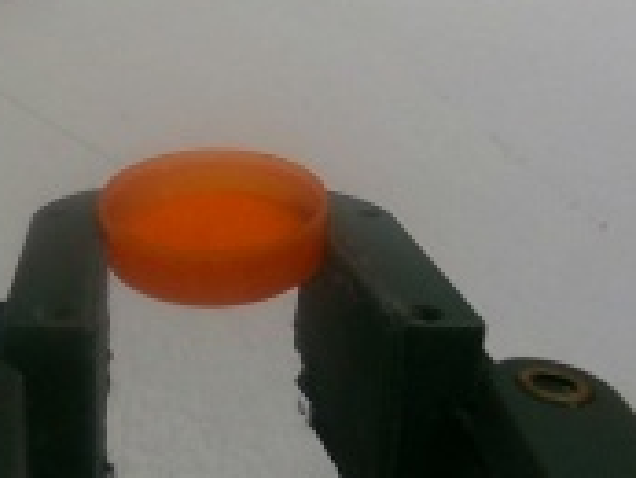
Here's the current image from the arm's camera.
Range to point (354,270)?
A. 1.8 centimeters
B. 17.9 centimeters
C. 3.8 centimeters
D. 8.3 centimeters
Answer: D.
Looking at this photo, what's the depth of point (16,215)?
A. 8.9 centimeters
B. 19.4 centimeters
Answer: B.
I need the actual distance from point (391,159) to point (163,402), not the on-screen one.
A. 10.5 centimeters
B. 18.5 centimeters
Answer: A.
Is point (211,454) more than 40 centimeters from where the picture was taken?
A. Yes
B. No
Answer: B.
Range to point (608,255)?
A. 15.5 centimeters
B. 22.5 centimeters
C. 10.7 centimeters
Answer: B.
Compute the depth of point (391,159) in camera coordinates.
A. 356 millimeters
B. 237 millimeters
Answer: B.
